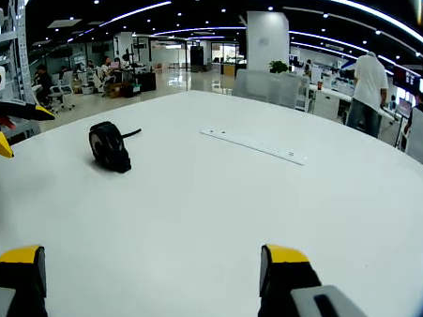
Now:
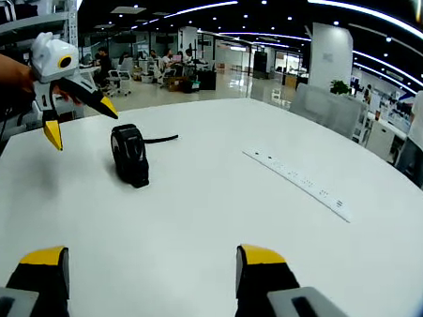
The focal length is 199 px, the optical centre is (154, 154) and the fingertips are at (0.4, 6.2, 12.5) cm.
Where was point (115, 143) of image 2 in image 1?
[96, 139]
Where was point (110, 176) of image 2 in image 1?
[93, 169]
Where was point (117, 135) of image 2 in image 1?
[97, 132]
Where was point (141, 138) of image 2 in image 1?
[118, 131]
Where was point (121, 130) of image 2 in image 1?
[100, 127]
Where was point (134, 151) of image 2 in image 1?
[116, 142]
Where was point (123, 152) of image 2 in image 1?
[105, 145]
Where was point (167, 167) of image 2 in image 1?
[140, 155]
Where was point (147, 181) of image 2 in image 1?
[129, 166]
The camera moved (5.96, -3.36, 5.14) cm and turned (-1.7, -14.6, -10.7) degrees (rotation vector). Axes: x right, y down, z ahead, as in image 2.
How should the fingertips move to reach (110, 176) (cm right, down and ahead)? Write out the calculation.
Match in image 1: (93, 169)
Lens distortion: small
Without the rotation = (93, 169) rotated by (1.7, 14.6, 10.7) degrees = (144, 156)
Disparity in x = 144 - 110 = 34 px
Pixels from centre = 144 - 154 = -10 px
Depth = (focal length · move right - pixels from centre · move ahead) / disparity = (199 · 5.96 - (-10) · 5.14) / 34 = (1186.04 - (-51.4)) / 34 = 1237.44 / 34 = 36.4 cm
Right of the camera ≈ -8.3 cm
Down from the camera ≈ 4.2 cm
Offset = (right, down, depth) - fingertips = (-8.3, 4.2, 36.4) - (0.4, 6.2, 12.5) = (-8.7, -2.0, 23.9) cm
Would closing now pinch that exact spot? no
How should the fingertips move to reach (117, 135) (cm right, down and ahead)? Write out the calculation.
Match in image 1: (97, 132)
Lens distortion: small
Without the rotation = (97, 132) rotated by (1.7, 14.6, 10.7) degrees = (154, 122)
Disparity in x = 154 - 117 = 37 px
Pixels from centre = 154 - 154 = 0 px
Depth = (focal length · move right - pixels from centre · move ahead) / disparity = (199 · 5.96 - 0 · 5.14) / 37 = (1186.04 - 0) / 37 = 1186.04 / 37 = 32.1 cm
Right of the camera = (x - centre x) · depth / focal length = (117 - 154) · 32.1 / 199 = -6.0 cm
Down from the camera = (y - centre y) · depth / focal length = (135 - 154) · 32.1 / 199 = -3.1 cm
Offset = (right, down, depth) - fingertips = (-6.0, -3.1, 32.1) - (0.4, 6.2, 12.5) = (-6.4, -9.3, 19.6) cm
Would closing now pinch that exact spot? no
